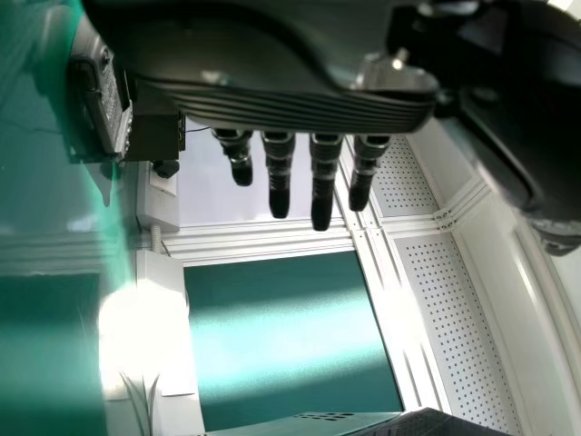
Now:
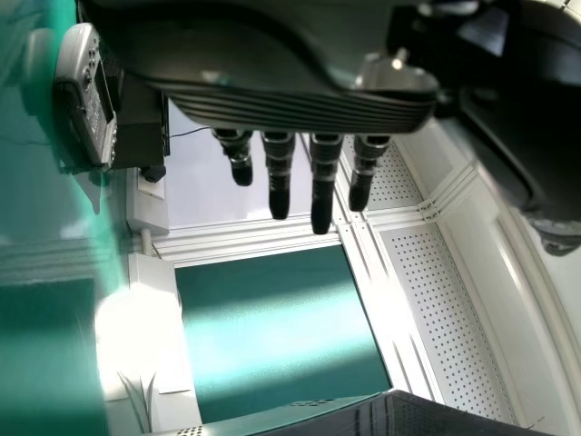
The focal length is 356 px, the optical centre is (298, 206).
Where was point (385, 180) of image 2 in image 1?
[401, 187]
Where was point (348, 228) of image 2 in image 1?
[362, 234]
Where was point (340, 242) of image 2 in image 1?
[354, 248]
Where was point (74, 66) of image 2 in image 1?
[92, 45]
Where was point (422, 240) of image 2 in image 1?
[437, 249]
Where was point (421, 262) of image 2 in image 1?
[435, 271]
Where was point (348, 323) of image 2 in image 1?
[358, 331]
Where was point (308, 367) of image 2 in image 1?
[316, 374]
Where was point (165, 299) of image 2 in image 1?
[172, 298]
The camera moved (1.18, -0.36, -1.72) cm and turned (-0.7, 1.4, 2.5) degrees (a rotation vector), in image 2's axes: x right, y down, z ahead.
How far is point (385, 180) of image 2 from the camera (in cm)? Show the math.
Same point in image 1: (401, 187)
Lens distortion: small
With the camera's turn undone = (401, 187) rotated by (0.7, -1.4, -2.5) degrees = (391, 179)
Parallax in x = 391 - 385 = 6 px, too small to triangulate
Estimated depth ≈ 95.3 cm
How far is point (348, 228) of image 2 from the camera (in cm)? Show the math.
Same point in image 1: (362, 234)
Lens distortion: small
With the camera's turn undone = (362, 234) rotated by (0.7, -1.4, -2.5) degrees = (354, 227)
Parallax in x = 354 - 348 = 6 px, too small to triangulate
Estimated depth ≈ 80.9 cm
